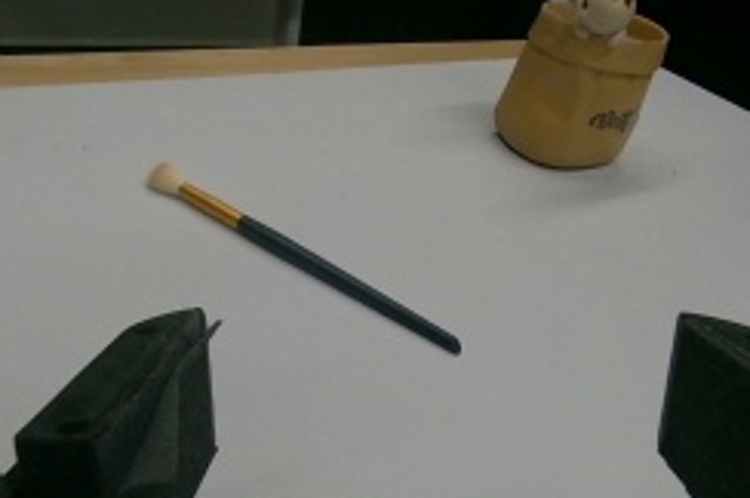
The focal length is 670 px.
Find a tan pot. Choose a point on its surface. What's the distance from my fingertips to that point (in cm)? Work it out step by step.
Where the fingertips would meet: at (429, 367), depth ≈ 11.4 cm
Tan pot: at (570, 109), depth ≈ 37.4 cm
Forward = object depth - fingertip depth = 37.4 - 11.4 = 26.0 cm
Right of the fingertips ≈ 10.1 cm
Down from the fingertips ≈ -12.8 cm
Straight-line distance = √(forward² + right² + down²) = √(26.0² + 10.1² + (-12.8)²) = 30.7 cm
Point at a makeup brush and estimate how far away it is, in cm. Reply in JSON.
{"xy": [167, 179], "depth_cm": 29.9}
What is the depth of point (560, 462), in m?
0.22
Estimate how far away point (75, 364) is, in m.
0.21
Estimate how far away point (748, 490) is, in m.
0.08
